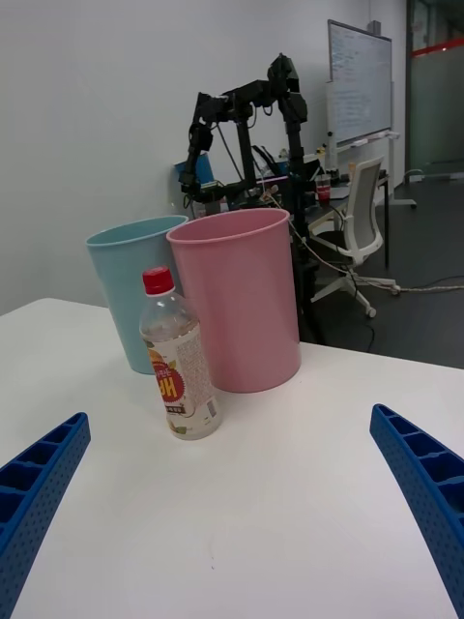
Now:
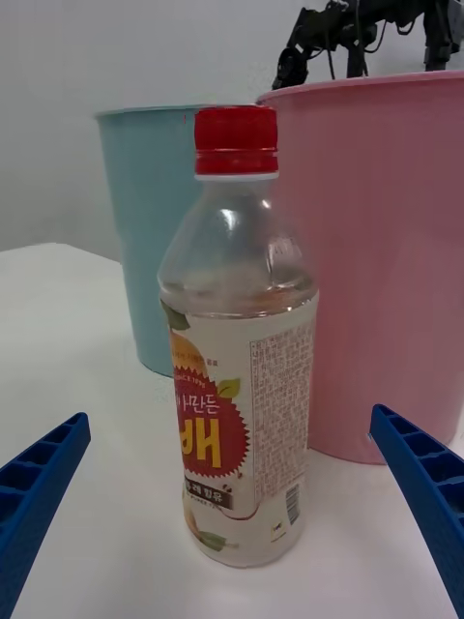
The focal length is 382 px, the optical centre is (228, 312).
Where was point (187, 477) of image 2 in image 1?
[165, 405]
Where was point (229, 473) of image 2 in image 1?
[180, 397]
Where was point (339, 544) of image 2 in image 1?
[236, 423]
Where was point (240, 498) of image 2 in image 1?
[187, 407]
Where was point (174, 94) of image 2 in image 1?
[110, 147]
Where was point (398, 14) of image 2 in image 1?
[262, 103]
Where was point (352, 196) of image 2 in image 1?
[210, 280]
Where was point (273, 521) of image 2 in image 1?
[203, 416]
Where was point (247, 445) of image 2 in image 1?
[184, 384]
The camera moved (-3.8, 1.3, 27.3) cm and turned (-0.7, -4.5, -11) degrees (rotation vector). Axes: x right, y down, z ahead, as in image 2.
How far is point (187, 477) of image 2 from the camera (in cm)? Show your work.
Match in image 1: (165, 405)
Lens distortion: small
With the camera's turn undone = (165, 405) rotated by (0.7, 4.5, 11) degrees = (180, 388)
Shift in y = 388 - 477 = -89 px
Pixels from centre = 388 - 312 = 76 px
Depth = (focal length × move down - pixels from centre × move ahead) / shift = (382 × 1.3 - 76 × 27.3) / (-89) = (496.6 - 2074.8) / (-89) = -1578.2 / (-89) = 17.7 cm
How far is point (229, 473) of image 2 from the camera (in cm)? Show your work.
Match in image 1: (180, 397)
Lens distortion: small
With the camera's turn undone = (180, 397) rotated by (0.7, 4.5, 11) degrees = (195, 384)
Shift in y = 384 - 473 = -89 px
Pixels from centre = 384 - 312 = 72 px
Depth = (focal length × move down - pixels from centre × move ahead) / shift = (382 × 1.3 - 72 × 27.3) / (-89) = (496.6 - 1965.6) / (-89) = -1469 / (-89) = 16.5 cm
